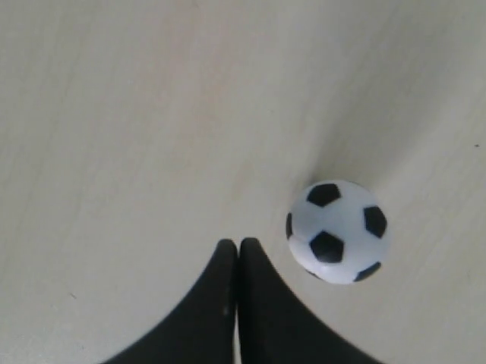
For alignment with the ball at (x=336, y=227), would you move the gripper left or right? Hmm, right.
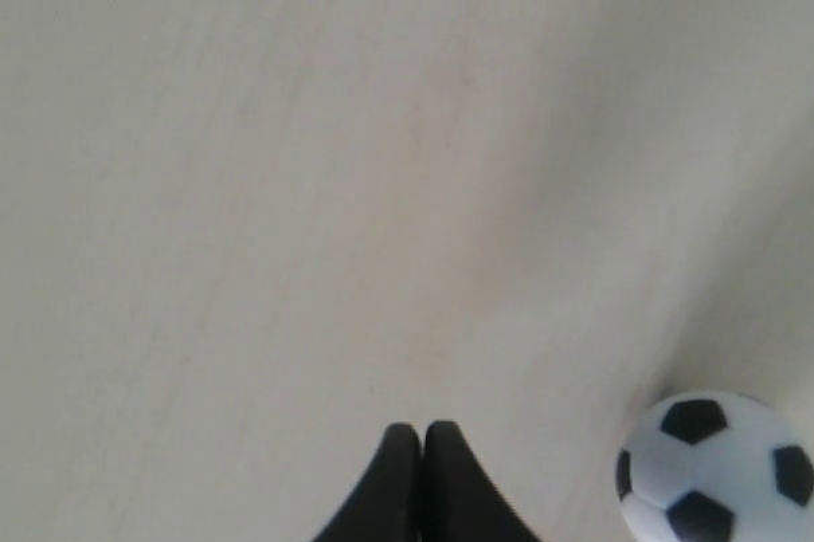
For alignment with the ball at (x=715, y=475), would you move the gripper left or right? Hmm, right.
